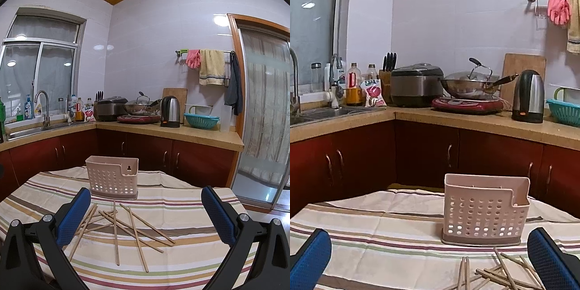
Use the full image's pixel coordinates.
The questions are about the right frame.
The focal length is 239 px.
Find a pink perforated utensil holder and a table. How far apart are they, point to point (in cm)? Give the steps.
Pink perforated utensil holder: at (485, 215), depth ≈ 47.1 cm
Table: at (353, 262), depth ≈ 43.5 cm
Gap in the image plane ≈ 28.5 cm
Depth gap = 47.1 - 43.5 = 3.6 cm
Total distance = √(gap in the image plane² + depth gap²) = √(28.5² + 3.6²) = 28.7 cm
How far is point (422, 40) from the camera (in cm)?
158.5
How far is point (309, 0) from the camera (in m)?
1.23
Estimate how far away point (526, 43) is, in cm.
119.7
